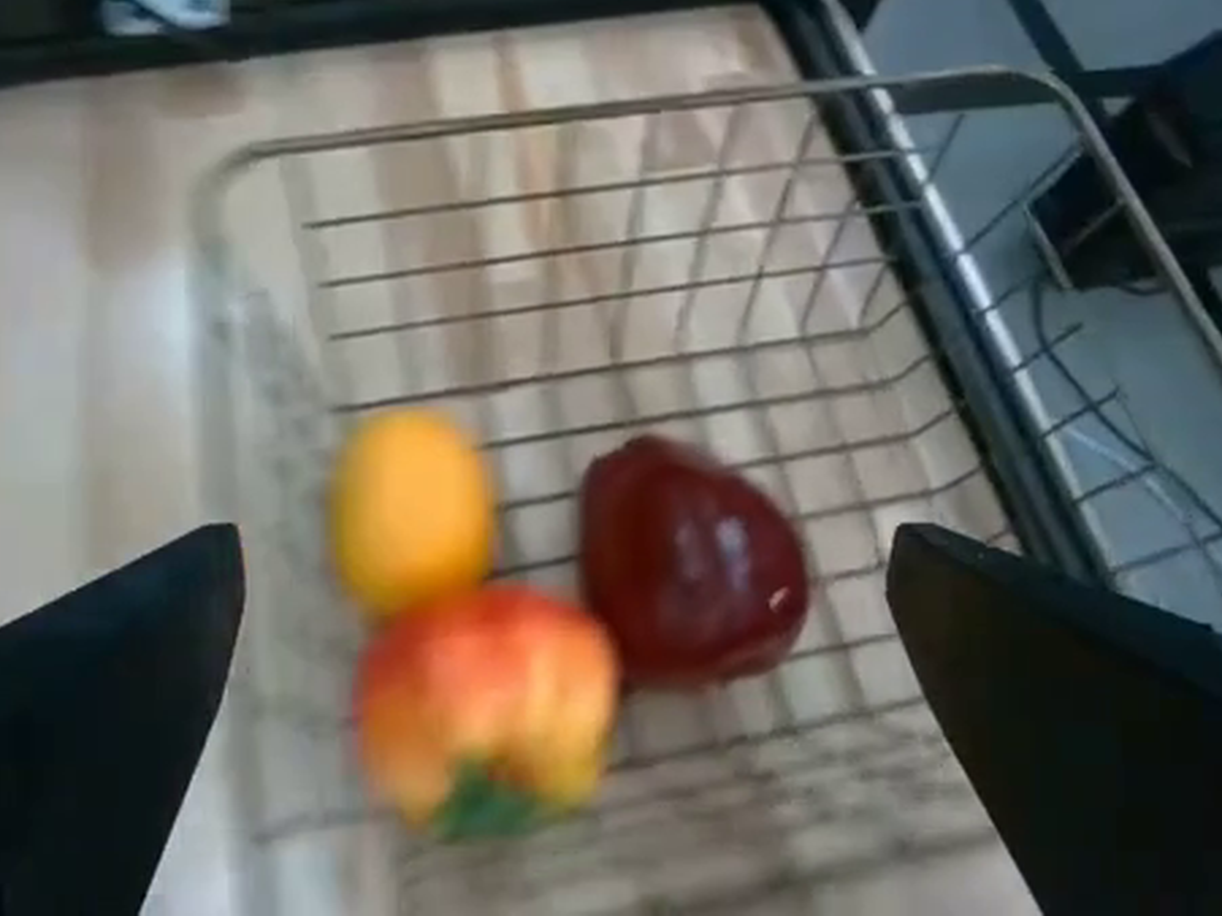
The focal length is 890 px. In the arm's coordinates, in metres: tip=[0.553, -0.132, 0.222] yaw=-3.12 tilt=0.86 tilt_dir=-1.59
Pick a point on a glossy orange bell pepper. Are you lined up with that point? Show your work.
Glossy orange bell pepper: at (489, 673)
Going straight down, the gripper lands at: (520, 751)
Error right in the image ≈ -0.009 m
Error up in the image ≈ 0.019 m
Image right, in the arm's axes = (cos(yaw), sin(yaw)) = (cos(-3.12), sin(-3.12)) = (-1.000, -0.022)
Image up, in the arm's axes = (-sin(yaw), cos(yaw)) = (0.022, -1.000)
Move = error right × image right + error up × image up = -0.009 × (-1.000, -0.022) + 0.019 × (0.022, -1.000) = (0.009, -0.019) m
Goal = tip + move = (0.553, -0.132) + (0.009, -0.019) = (0.562, -0.151) m
Length of the move = √(0.009² + (-0.019)²) = 0.021 m
Lined up (within 0.02 m)? 0.021 ≥ 0.02, so no
